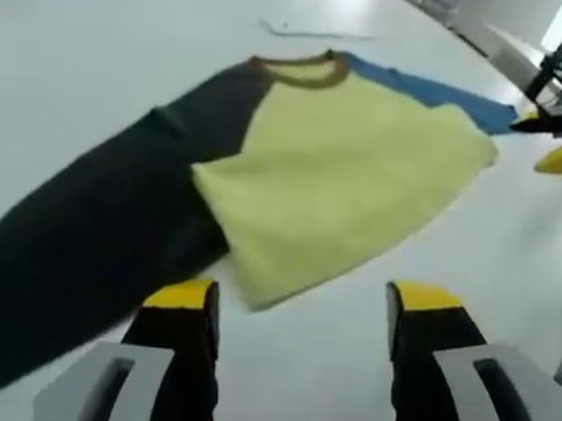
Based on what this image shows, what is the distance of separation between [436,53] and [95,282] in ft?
2.308

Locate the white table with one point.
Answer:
(56, 73)

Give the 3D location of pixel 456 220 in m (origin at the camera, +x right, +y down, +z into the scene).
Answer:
(0.167, 0.016, 0.244)

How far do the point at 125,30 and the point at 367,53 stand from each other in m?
0.375

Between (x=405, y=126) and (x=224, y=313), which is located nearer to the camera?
(x=224, y=313)

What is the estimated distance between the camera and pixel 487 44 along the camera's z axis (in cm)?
320.3

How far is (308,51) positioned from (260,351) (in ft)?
1.208

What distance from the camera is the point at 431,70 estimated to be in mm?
439

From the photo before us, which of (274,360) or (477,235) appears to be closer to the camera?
(274,360)

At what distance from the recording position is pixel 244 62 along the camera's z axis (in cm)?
30.0

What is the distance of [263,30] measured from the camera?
36.9 cm

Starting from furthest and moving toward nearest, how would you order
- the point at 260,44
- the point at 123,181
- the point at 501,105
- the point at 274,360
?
the point at 501,105, the point at 260,44, the point at 123,181, the point at 274,360

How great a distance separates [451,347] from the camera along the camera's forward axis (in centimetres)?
6.5

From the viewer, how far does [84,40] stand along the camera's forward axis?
0.903 feet

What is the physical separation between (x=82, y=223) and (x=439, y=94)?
0.483m

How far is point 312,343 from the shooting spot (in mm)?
165

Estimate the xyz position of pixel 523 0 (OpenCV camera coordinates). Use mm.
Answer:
(3652, -2951, 2285)

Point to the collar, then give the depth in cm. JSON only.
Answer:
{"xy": [302, 70], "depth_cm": 32.0}

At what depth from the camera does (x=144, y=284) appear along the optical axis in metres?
0.158
